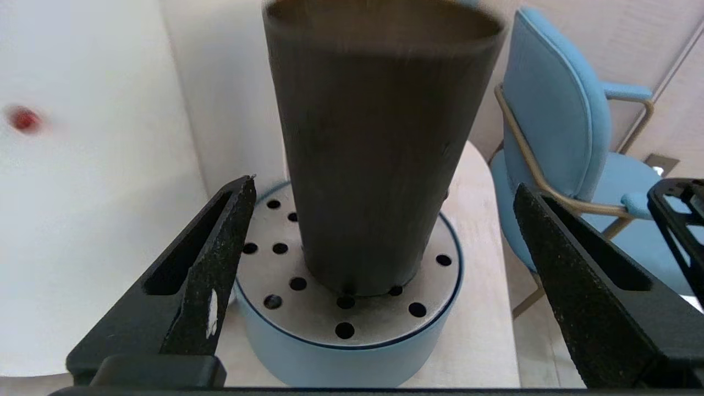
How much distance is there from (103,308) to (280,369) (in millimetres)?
89

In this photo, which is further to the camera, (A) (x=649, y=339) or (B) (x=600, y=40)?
(B) (x=600, y=40)

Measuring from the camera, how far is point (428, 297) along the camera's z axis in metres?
0.182

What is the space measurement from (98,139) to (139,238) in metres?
0.047

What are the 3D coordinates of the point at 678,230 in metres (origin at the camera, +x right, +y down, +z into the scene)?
(0.354, 0.030, 0.388)

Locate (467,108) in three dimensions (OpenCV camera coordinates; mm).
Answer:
(37, -31, 117)

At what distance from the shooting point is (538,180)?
2.169 feet

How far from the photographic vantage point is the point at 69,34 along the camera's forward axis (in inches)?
3.94

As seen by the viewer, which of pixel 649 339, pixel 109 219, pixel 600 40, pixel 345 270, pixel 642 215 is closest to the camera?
pixel 649 339

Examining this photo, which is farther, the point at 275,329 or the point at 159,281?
the point at 275,329

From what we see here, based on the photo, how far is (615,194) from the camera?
89.7 cm

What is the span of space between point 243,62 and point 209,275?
0.352 ft

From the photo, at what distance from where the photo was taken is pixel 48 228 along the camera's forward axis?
12.8cm

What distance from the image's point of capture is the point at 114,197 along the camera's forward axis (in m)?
0.133

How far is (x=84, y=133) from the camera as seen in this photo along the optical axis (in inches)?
4.53

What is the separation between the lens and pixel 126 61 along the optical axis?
0.113 metres

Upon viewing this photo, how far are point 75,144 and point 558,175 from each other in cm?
67.1

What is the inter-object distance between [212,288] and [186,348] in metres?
0.018

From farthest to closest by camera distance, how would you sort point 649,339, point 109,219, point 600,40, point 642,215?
point 600,40 > point 642,215 > point 109,219 > point 649,339

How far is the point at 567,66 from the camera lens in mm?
553

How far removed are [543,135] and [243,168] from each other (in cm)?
63.8

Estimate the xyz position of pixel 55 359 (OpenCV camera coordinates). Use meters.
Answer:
(-0.146, 0.077, 0.174)

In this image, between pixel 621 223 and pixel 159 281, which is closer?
pixel 159 281
